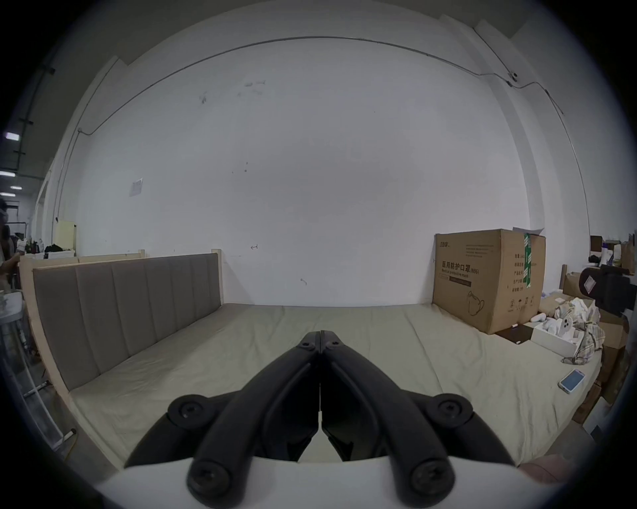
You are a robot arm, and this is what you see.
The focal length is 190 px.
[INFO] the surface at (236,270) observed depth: 121.9 cm
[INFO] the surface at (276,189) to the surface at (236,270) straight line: 61.3 cm
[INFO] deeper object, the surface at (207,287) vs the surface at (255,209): the surface at (255,209)
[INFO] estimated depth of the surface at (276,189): 119.3 cm
